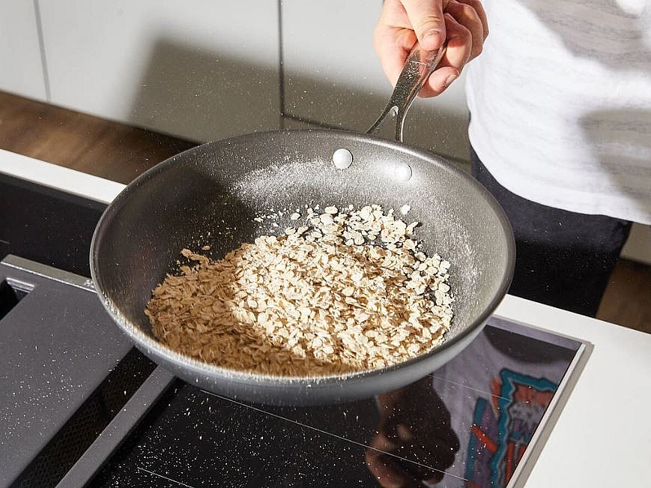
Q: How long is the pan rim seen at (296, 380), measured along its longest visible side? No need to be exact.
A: 256 mm
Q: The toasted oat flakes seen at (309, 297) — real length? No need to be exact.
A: 212 mm
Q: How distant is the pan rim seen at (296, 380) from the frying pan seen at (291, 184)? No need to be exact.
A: 265 mm
